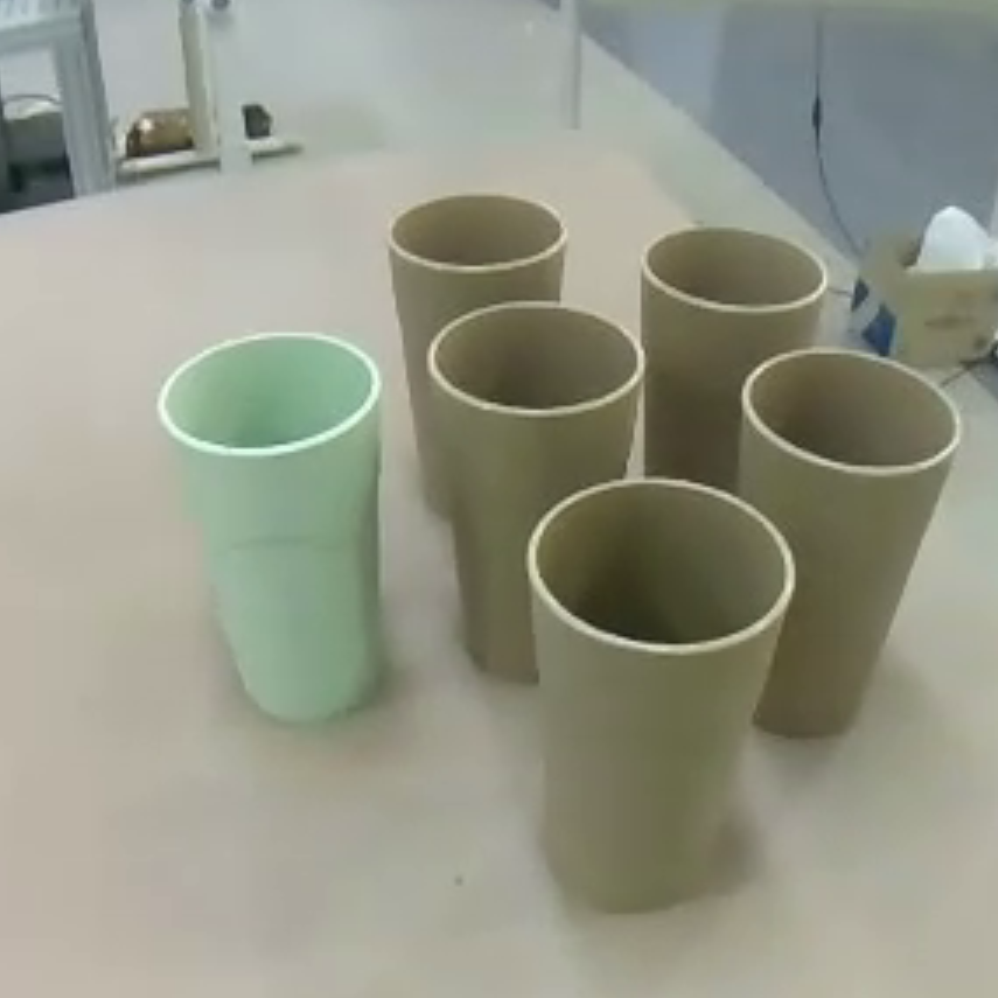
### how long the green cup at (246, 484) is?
17.0 cm.

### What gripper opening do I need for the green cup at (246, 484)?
7.1 cm.

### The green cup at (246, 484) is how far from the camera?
46.1 cm.

